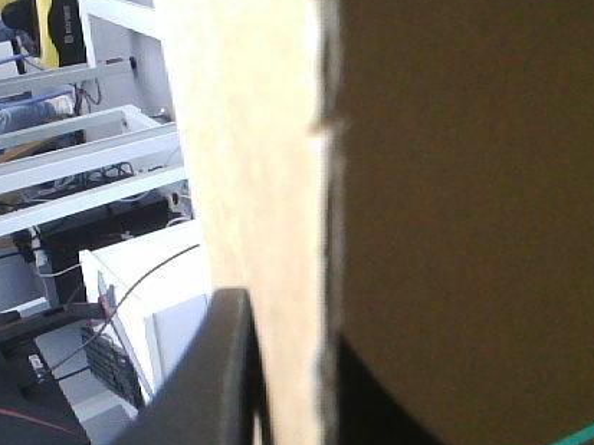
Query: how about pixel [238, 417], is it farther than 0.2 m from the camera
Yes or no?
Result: No
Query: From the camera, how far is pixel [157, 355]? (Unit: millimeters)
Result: Somewhere near 1646 mm.
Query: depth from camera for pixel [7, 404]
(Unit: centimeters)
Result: The depth is 155.2 cm.
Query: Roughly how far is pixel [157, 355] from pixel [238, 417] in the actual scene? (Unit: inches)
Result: approx 63.7 in
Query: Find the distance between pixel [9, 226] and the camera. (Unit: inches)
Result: Maybe 79.3 in.
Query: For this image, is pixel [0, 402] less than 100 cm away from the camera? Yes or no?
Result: No
